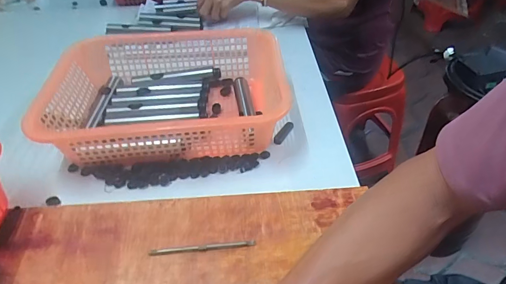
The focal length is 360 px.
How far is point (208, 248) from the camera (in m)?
0.406
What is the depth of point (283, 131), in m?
0.568
